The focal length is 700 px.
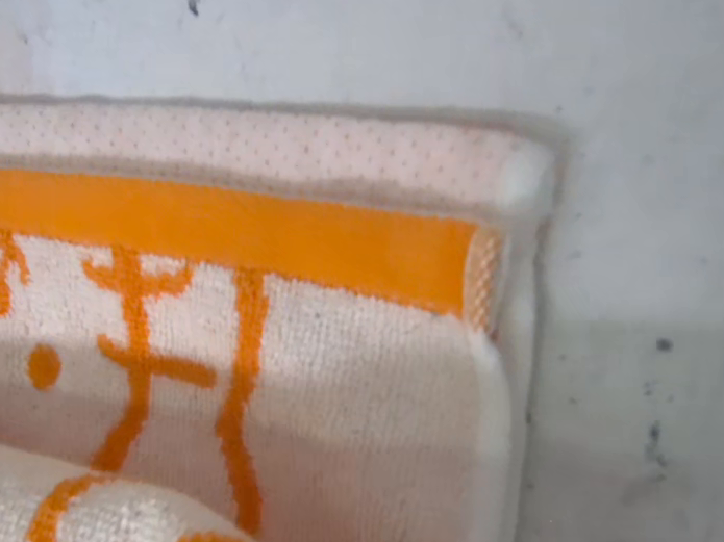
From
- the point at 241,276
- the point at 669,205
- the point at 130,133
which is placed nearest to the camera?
the point at 669,205

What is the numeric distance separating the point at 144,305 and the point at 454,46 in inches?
3.10

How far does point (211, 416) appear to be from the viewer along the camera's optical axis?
0.14 meters

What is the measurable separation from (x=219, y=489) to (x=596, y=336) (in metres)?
0.08

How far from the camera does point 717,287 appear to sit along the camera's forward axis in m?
0.12

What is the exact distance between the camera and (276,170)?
14.5cm

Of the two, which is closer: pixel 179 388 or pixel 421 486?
pixel 421 486

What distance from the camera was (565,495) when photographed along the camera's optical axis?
12.0cm

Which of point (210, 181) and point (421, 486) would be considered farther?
point (210, 181)

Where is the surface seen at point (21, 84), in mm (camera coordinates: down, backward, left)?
(-43, -183, 88)

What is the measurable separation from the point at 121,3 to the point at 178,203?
0.05 m

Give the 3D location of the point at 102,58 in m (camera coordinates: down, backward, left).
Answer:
(-0.045, -0.172, 0.062)

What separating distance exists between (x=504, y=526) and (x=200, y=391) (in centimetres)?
6.7

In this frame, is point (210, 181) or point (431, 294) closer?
point (431, 294)

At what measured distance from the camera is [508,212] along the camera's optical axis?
0.408 ft

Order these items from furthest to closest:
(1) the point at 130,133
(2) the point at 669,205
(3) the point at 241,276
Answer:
(1) the point at 130,133
(3) the point at 241,276
(2) the point at 669,205

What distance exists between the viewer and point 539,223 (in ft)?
0.41

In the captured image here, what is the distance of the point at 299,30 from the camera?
0.15 metres

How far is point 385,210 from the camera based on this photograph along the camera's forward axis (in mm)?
131

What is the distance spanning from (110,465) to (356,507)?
0.201 ft

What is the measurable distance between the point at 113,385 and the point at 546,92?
10.5 centimetres

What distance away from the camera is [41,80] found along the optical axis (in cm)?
18.0

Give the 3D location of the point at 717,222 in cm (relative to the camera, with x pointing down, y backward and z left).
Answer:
(-0.6, -11.6, -5.4)
